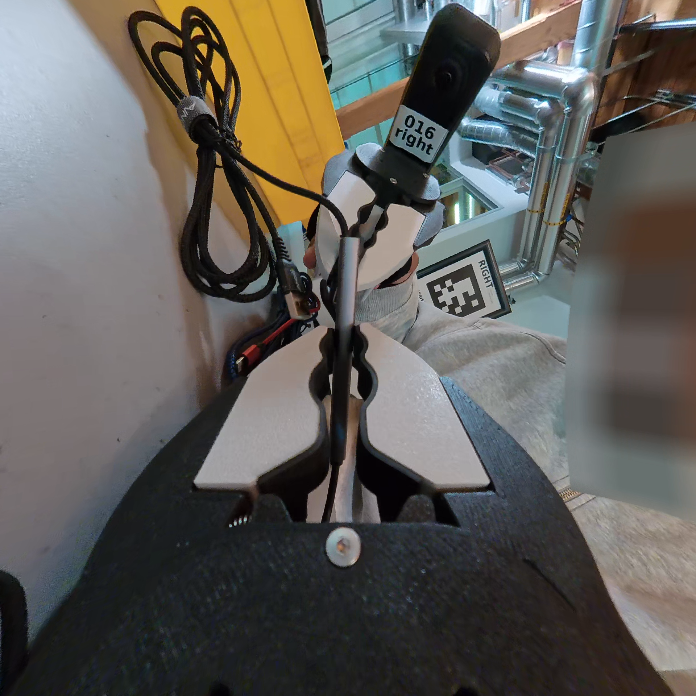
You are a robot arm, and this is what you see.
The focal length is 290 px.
**From where the camera sits, does the spot at (570,137) lie nearer than the spot at (518,412)? (yes/no)**
no

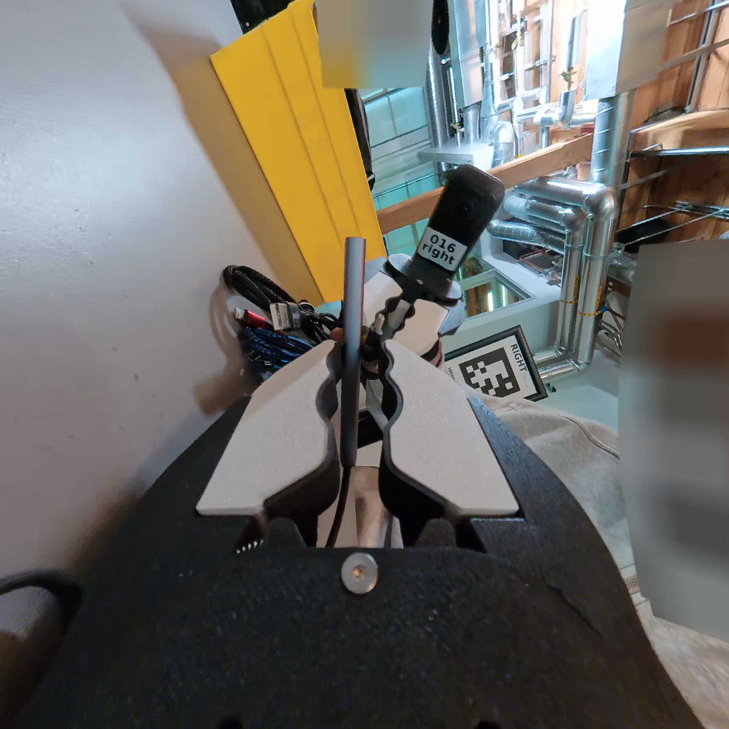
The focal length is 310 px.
**From where the camera sits, does the spot at (605,144) lie nearer than the spot at (464,151)? (yes/no)**
yes

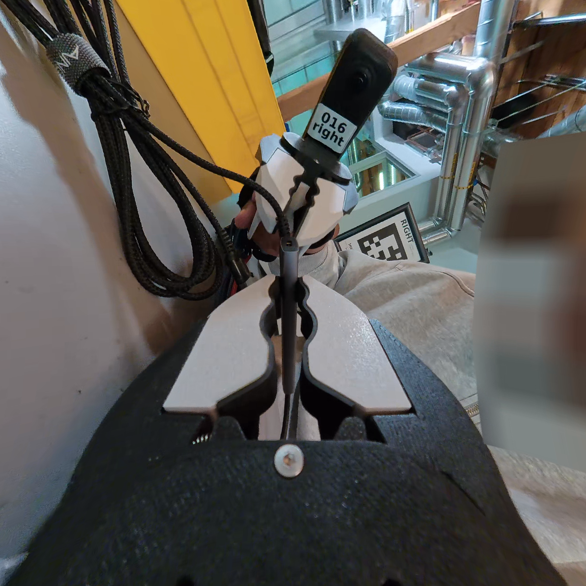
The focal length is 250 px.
**From where the camera sits, does the spot at (273,381) lie nearer than the spot at (345,285)? (yes/no)**
yes

